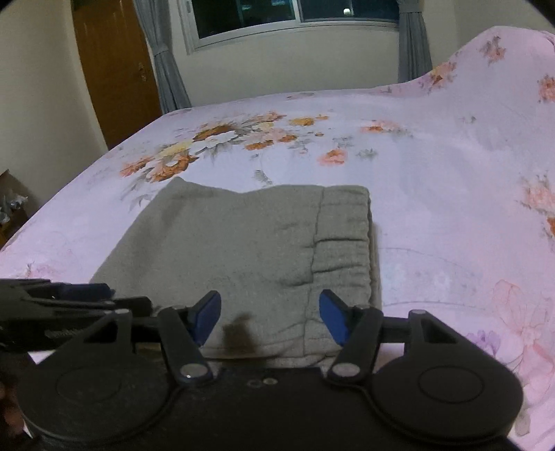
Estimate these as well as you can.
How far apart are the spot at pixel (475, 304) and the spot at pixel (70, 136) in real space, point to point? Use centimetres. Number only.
293.4

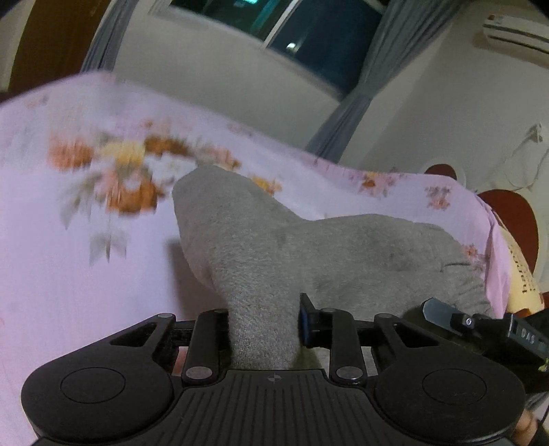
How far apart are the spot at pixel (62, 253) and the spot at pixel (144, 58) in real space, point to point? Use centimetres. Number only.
179.3

